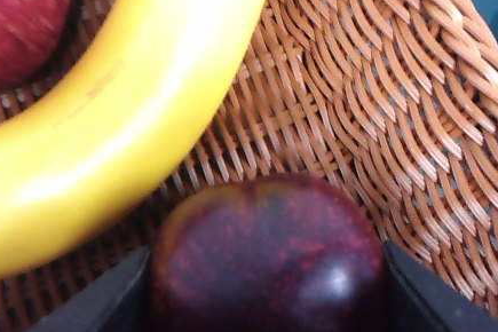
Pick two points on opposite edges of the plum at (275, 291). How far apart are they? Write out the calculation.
Real size ≈ 4.7 cm
Edge pixels: (150, 291), (386, 291)
Size in the image = 386 − 150 = 236 px
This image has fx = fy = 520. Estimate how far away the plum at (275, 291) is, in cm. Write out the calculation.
Distance = focal length × real size / size in the image = 520 × 4.7 / 236 = 10.4 cm
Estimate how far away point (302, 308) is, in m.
0.094
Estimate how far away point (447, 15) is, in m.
0.145
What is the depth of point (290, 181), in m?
0.114
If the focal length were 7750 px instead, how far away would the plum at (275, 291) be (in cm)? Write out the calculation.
Distance = focal length × real size / size in the image = 7750 × 4.7 / 236 = 154.3 cm
